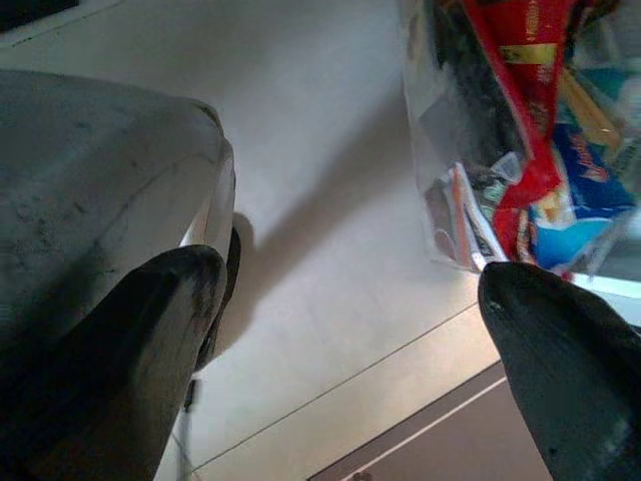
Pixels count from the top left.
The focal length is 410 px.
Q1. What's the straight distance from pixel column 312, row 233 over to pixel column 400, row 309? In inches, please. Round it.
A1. It's about 7 in.

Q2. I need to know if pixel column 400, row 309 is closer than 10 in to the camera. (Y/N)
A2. N

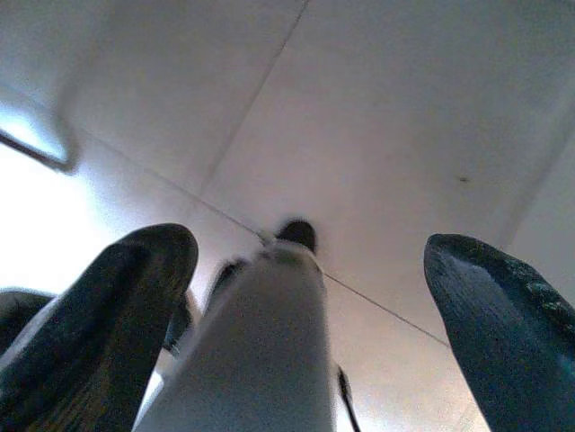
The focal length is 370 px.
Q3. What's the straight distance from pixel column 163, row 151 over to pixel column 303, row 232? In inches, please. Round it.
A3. It's about 11 in.

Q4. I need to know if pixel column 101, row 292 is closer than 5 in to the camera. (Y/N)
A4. Y

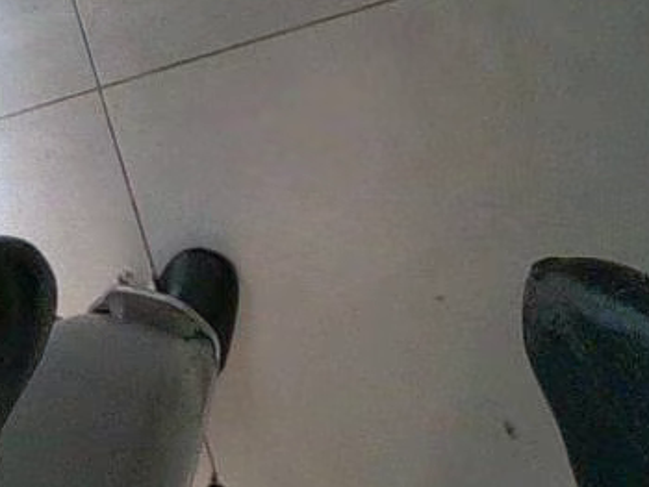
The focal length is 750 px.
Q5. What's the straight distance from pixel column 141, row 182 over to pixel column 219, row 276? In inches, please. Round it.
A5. It's about 4 in.

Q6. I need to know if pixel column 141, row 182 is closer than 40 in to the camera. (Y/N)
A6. Y

